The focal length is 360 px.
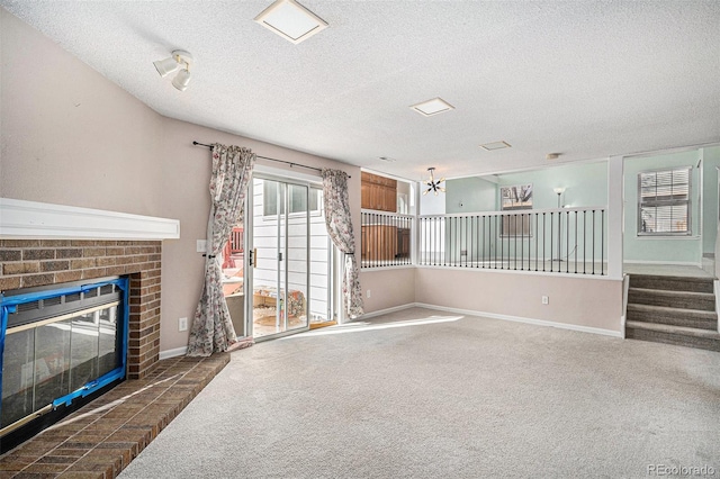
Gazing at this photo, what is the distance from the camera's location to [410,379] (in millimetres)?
3160

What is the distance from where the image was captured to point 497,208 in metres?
10.1

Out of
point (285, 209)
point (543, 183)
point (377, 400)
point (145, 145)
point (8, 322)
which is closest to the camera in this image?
point (8, 322)

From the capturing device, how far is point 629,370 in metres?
3.42

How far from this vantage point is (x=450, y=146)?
4.62 m

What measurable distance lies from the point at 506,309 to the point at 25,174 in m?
5.75

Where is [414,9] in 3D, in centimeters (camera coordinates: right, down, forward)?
(29, -122, 189)

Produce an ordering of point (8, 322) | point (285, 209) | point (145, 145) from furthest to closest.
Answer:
point (285, 209) > point (145, 145) > point (8, 322)

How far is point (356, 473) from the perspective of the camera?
1885 millimetres

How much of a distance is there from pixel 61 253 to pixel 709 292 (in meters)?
7.10

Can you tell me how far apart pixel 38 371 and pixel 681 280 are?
7.11 metres

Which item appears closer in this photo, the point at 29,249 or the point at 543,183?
the point at 29,249

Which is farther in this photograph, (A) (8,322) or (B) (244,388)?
(B) (244,388)

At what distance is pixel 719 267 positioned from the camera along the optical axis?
476 centimetres

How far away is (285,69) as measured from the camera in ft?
8.43

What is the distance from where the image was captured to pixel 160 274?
342 centimetres

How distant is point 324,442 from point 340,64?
2471mm

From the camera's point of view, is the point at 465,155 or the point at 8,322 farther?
the point at 465,155

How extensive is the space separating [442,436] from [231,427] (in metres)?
1.37

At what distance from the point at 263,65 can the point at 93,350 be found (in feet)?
7.91

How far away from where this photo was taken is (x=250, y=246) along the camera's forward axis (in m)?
4.27

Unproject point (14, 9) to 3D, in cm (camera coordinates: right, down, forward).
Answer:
(-186, -124, 192)

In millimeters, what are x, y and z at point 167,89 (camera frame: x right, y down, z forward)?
(-1577, -1228, 2924)
